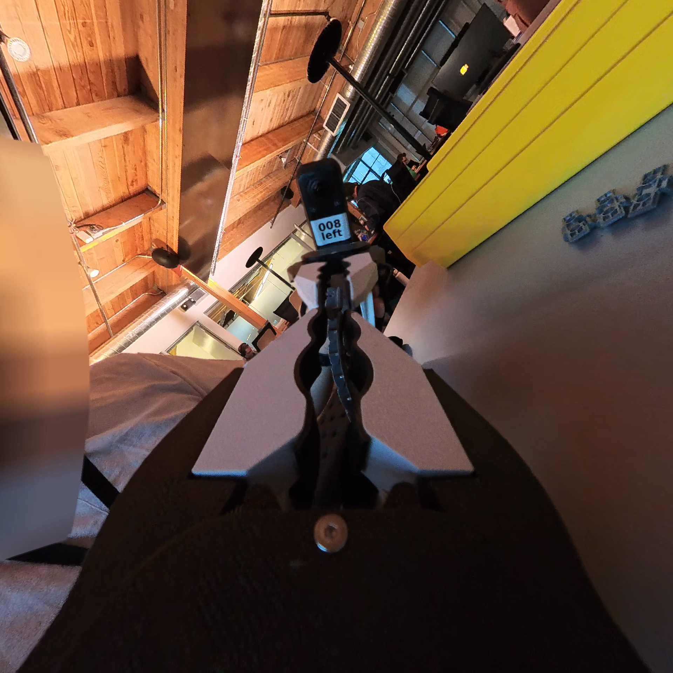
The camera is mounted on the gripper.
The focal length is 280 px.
Q: What's the depth of the point at x=671, y=648 in this frame? Give it in cm. Use a full sentence.
A: From where the picture was taken, the point at x=671, y=648 is about 6.7 cm away.
Q: What's the depth of the point at x=536, y=309 in this frame? Give it in cm. Use a full sentence.
A: The distance between the lens and the point at x=536, y=309 is 18.3 cm.
Q: Judging from the image, how far is the point at x=209, y=36 from the point at x=391, y=119? Give it in cm. Use a full sentence.
A: The actual distance between the point at x=209, y=36 and the point at x=391, y=119 is close to 186.7 cm.
Q: Compute the depth of the point at x=657, y=308 in camera coordinates. Give it in cm. Use a full sentence.
A: From where the picture was taken, the point at x=657, y=308 is about 12.0 cm away.
Q: Please verify whether the lens is less than 100 cm from the point at x=391, y=119.
A: No.
Q: Guess how far the point at x=671, y=277 is from the lens. Give it in cm. Tell me briefly.
A: The depth of the point at x=671, y=277 is 12.5 cm.
Q: Quick check: how far is the point at x=411, y=36 from the point at x=671, y=277? Give it in cm. Use a full sentence.
A: Measured point to point, the point at x=411, y=36 and the point at x=671, y=277 are 715.3 cm apart.
Q: Can you see whether the point at x=411, y=36 or the point at x=209, y=36 is farther from the camera? Use a full sentence.
A: Comparing the point at x=411, y=36 with the point at x=209, y=36, the object at greater depth is the point at x=411, y=36.
